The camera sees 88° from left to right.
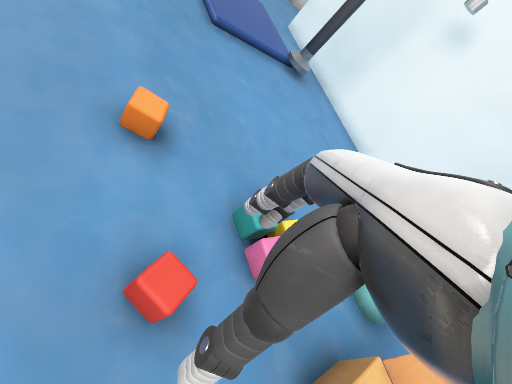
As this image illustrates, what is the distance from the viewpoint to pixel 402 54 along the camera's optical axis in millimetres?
752

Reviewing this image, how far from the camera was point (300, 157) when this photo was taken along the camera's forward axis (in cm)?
56.4

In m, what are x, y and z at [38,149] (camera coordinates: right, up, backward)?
(-0.198, 0.039, -0.242)

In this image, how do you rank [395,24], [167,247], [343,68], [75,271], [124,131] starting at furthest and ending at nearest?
[343,68]
[395,24]
[124,131]
[167,247]
[75,271]

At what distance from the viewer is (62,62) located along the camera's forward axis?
0.305 meters

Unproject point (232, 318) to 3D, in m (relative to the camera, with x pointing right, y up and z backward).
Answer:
(-0.010, -0.052, -0.109)

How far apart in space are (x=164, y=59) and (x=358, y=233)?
1.497ft

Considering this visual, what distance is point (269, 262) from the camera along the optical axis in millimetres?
95

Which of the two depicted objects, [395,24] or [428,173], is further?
[395,24]

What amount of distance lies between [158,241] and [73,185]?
0.093 metres

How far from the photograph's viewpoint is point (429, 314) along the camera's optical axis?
0.179 feet

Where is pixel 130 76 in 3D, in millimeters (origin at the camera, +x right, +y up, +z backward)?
(-171, 157, -363)

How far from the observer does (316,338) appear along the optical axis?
341mm

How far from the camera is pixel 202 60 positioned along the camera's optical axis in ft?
1.659

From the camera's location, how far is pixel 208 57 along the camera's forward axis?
52.6cm

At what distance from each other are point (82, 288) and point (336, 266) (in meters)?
0.215

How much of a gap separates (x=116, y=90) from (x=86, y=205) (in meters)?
0.168

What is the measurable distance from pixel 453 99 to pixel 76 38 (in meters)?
0.793

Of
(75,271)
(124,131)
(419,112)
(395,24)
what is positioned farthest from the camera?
(395,24)

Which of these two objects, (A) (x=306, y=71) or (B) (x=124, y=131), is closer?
(B) (x=124, y=131)

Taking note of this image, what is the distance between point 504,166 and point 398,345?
1.545 ft

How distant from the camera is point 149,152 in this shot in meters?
0.320

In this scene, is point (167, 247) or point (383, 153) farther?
point (383, 153)
